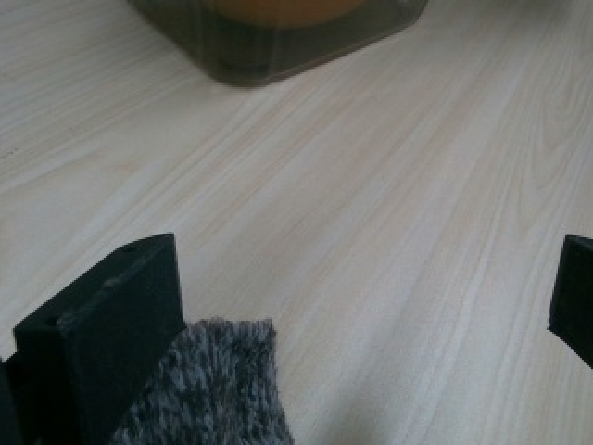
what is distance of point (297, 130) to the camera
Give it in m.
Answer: About 0.217 metres.
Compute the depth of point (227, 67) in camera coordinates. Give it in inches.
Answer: About 8.8 inches.
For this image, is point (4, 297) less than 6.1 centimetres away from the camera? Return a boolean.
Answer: False
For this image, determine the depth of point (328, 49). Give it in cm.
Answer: About 25.4 centimetres.
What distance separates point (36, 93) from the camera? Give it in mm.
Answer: About 204 millimetres.
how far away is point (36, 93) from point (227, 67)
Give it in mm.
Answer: About 92 millimetres.
